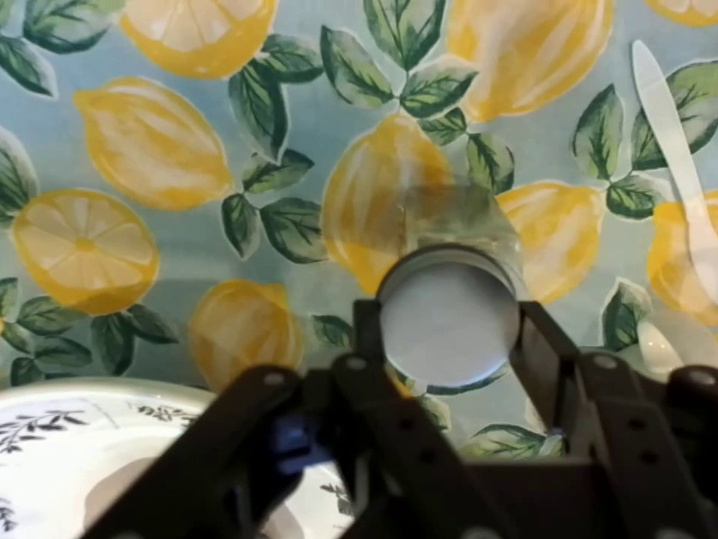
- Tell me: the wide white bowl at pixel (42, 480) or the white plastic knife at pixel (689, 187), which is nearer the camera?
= white plastic knife
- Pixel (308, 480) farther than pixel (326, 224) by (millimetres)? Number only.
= 47
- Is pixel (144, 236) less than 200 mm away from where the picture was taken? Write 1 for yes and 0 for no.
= 0
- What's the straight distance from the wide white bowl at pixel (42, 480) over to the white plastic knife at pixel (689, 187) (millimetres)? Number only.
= 408
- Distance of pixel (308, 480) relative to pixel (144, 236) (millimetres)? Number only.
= 175
